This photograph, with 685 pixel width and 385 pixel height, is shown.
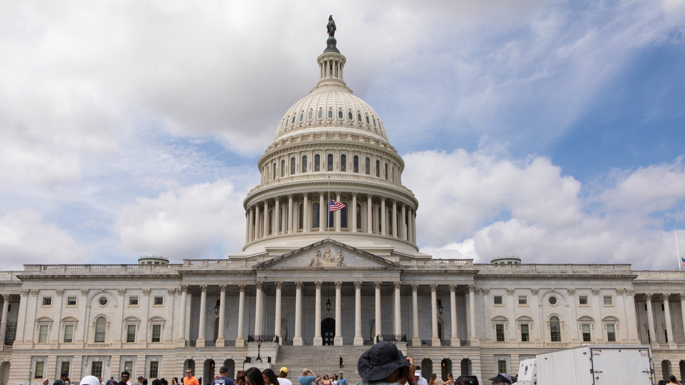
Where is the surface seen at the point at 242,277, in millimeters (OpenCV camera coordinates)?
(-10551, 8945, 70062)

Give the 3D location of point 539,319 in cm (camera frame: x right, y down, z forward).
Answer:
(2114, 1362, 7138)

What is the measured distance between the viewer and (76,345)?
70.4 m

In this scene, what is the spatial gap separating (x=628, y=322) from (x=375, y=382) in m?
72.1

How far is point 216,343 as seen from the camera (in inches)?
2662

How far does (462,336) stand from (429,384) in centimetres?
5120

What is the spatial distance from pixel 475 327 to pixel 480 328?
2617 mm

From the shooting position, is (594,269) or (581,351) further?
(594,269)

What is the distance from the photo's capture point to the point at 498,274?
7212cm

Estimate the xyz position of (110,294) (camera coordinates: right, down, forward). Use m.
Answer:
(-25.23, 11.09, 72.50)

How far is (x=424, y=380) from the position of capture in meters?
19.8

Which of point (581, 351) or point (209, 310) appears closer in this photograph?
point (581, 351)

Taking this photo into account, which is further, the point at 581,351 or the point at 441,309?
the point at 441,309

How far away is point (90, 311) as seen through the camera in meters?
71.9

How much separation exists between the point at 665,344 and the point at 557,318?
42.6 feet

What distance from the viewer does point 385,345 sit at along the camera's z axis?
6.43 m

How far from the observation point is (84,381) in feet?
43.6

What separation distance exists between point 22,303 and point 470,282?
4792cm

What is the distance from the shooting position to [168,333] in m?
70.9

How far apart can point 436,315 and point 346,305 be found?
10.3 meters

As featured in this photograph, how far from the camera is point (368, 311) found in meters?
73.3
